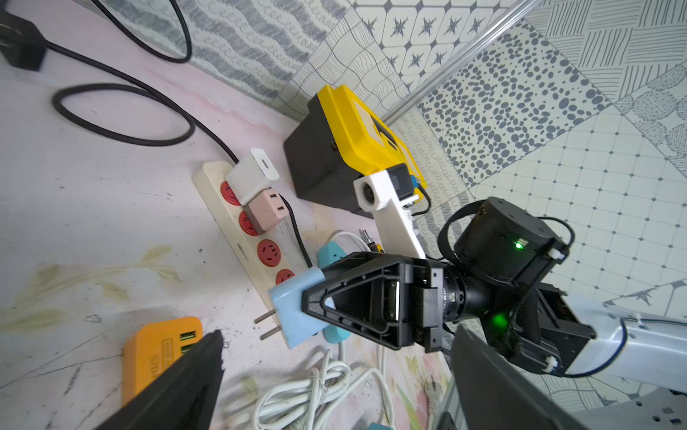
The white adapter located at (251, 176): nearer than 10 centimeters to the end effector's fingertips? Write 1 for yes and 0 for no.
0
